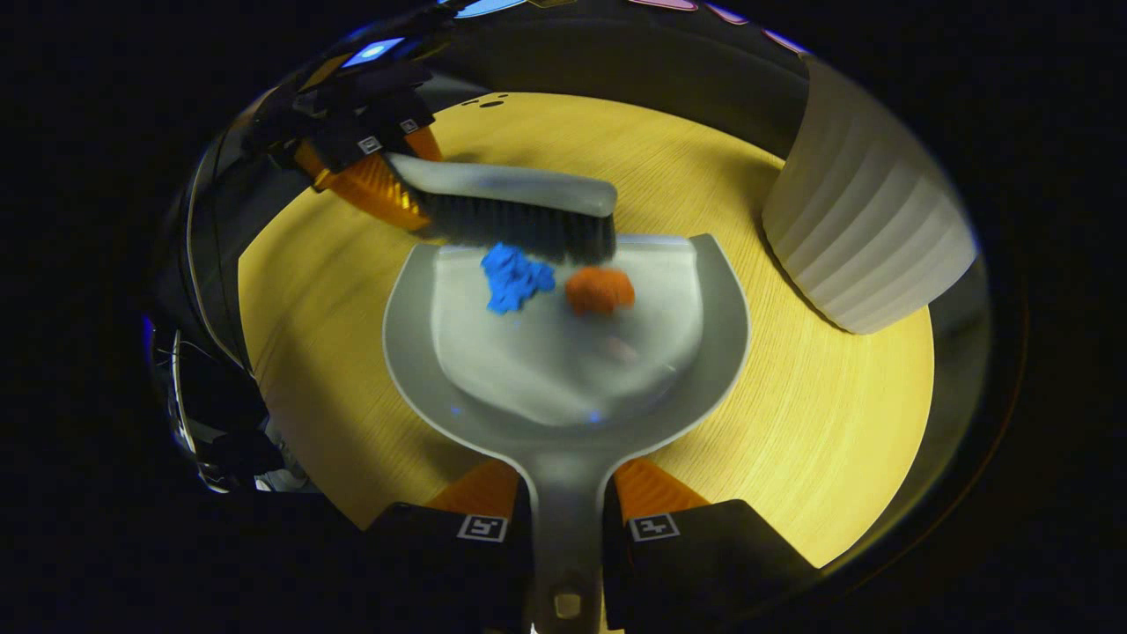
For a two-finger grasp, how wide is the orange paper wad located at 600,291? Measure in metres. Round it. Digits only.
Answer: 0.04
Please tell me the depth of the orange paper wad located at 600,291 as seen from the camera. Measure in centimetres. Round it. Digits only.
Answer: 16
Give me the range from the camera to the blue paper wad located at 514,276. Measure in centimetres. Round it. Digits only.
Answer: 17
